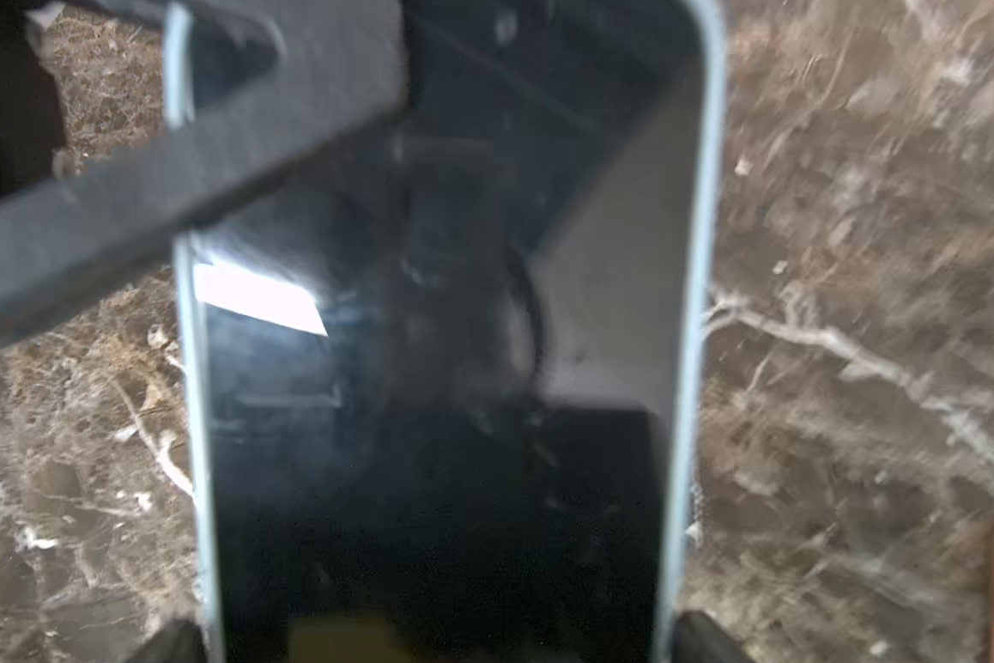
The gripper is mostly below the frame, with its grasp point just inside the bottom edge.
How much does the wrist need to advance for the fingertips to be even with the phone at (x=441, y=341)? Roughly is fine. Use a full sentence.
The remaining forward travel before the fingers are even with the phone at (x=441, y=341) is 1 centimeter.
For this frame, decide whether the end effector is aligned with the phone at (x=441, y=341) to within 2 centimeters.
no
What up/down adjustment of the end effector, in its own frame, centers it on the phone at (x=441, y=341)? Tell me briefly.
Shift 4.8 centimeters up.
